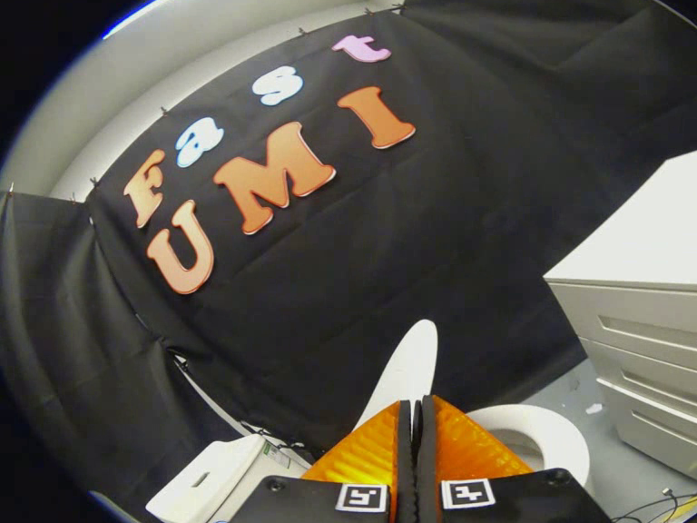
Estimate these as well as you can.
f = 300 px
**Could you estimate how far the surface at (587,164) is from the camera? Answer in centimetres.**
78.9 cm

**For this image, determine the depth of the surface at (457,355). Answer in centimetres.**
99.2 cm

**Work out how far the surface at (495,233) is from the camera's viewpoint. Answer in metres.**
0.920 m

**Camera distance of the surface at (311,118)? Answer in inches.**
39.1 in

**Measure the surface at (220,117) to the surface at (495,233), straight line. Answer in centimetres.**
123.5 cm

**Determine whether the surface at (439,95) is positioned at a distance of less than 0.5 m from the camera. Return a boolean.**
False

